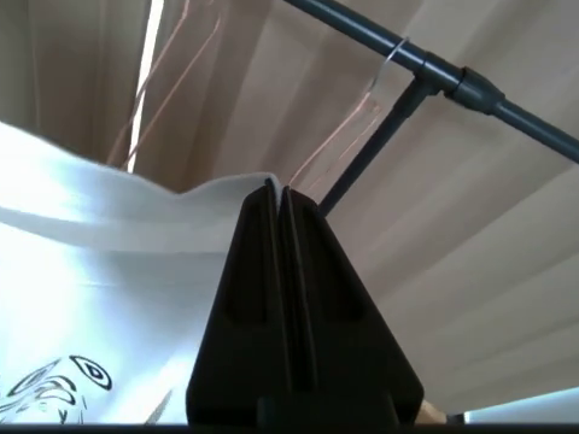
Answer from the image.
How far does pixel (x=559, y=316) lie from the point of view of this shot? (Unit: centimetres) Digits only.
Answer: 103.4
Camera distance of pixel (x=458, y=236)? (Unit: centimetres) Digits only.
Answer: 92.0
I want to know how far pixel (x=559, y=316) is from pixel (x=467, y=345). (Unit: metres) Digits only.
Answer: 0.277
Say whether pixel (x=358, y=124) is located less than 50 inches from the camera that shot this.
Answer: yes
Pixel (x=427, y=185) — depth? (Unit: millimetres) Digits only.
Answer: 834
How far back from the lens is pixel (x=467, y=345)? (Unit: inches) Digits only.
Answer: 48.6
